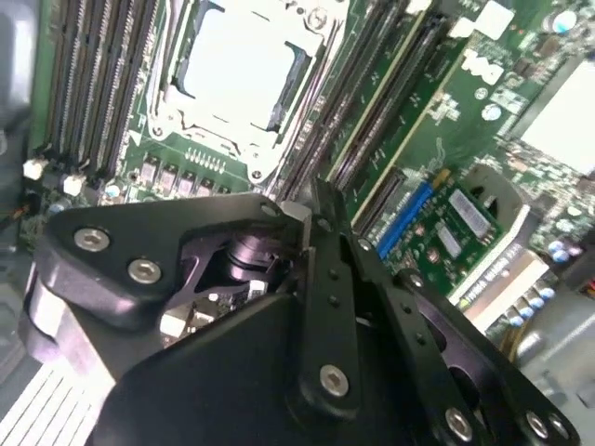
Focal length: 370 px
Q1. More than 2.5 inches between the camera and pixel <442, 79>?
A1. yep

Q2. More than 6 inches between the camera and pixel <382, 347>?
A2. nope

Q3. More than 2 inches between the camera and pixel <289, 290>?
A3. yep

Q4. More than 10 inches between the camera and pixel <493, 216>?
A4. nope

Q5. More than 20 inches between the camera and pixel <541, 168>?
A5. nope

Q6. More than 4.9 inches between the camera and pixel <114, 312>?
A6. nope

